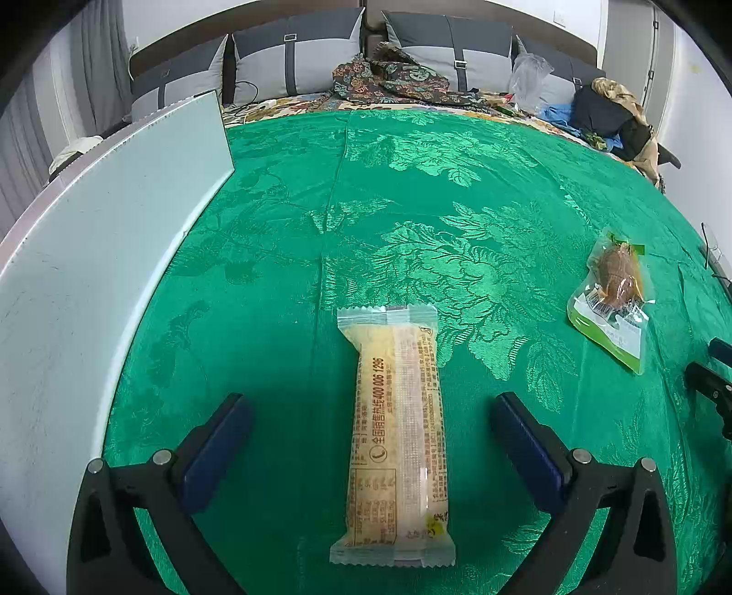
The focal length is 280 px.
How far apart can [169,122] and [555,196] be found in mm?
349

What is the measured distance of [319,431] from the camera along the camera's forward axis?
10.7cm

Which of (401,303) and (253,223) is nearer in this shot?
(401,303)

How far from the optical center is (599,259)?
0.149 m

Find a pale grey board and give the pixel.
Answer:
(92,238)

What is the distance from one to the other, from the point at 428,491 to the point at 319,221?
0.173 meters

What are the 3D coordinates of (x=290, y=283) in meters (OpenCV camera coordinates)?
(-0.044, -0.018, 0.153)

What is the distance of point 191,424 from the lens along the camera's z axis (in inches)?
4.13

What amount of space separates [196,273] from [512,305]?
197mm

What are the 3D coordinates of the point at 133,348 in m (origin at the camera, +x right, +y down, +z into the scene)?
(-0.145, 0.021, 0.128)

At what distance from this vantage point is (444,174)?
0.233m

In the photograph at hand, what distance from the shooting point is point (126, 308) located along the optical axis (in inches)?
4.95

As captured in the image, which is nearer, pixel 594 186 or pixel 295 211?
pixel 295 211

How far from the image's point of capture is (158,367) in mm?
121

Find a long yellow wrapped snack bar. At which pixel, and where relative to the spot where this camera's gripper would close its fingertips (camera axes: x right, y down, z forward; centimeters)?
[396, 430], offset (1.0, 0.5, -4.0)

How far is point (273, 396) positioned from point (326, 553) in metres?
0.071

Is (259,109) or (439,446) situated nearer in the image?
(439,446)

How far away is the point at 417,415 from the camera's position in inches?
3.70

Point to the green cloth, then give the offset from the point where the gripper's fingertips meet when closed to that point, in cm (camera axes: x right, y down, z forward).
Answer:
(411, 192), offset (3.4, -13.2, 7.9)

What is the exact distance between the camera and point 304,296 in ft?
0.484
